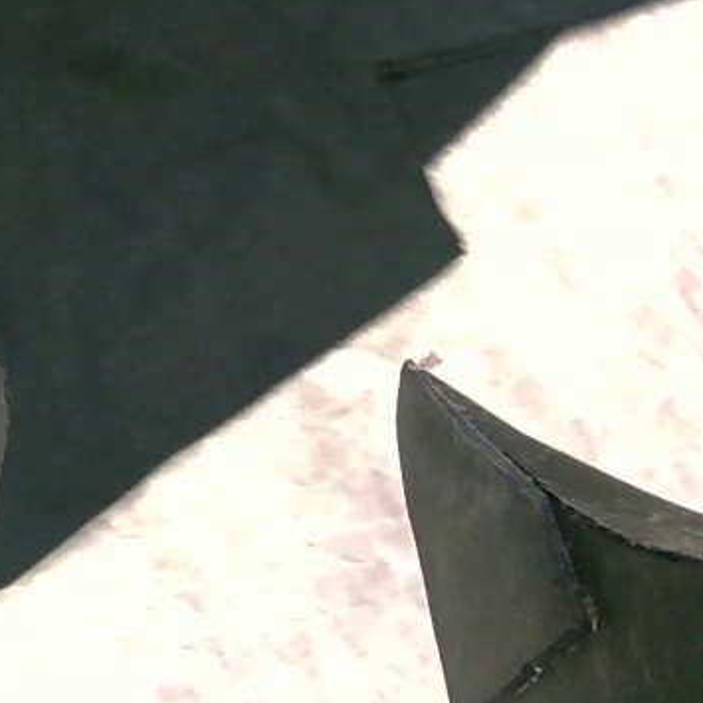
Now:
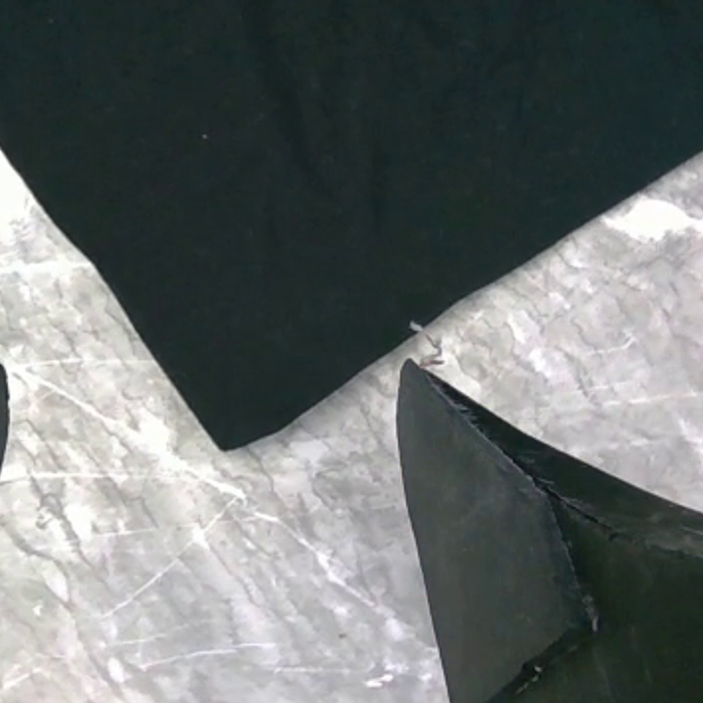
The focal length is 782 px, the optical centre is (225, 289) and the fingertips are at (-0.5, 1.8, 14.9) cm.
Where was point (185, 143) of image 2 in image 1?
out of view
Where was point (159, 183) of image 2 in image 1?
out of view
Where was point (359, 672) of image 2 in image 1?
out of view
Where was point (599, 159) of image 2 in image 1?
[293, 323]
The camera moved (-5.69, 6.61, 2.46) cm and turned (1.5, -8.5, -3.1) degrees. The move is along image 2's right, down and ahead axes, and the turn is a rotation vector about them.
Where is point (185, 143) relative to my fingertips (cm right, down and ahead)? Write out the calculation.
Same point in image 1: out of view, so can't triangulate
Depth ≈ 26.1 cm
Right of the camera = (x - centre x) × depth / focal length = (185 - 225) × 26.1 / 782 = -1.3 cm
Down from the camera = (y - centre y) × depth / focal length = (143 - 289) × 26.1 / 782 = -4.9 cm
Offset = (right, down, depth) - fingertips = (-1.3, -4.9, 26.1) - (-0.5, 1.8, 14.9) = (-0.8, -6.7, 11.2) cm
Between the fingers? no
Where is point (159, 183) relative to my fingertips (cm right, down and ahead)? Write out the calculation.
Same point in image 1: out of view, so can't triangulate
Depth ≈ 26.2 cm
Right of the camera = (x - centre x) × depth / focal length = (159 - 225) × 26.2 / 782 = -2.2 cm
Down from the camera = (y - centre y) × depth / focal length = (183 - 289) × 26.2 / 782 = -3.6 cm
Offset = (right, down, depth) - fingertips = (-2.2, -3.6, 26.2) - (-0.5, 1.8, 14.9) = (-1.7, -5.4, 11.3) cm
Between the fingers? no
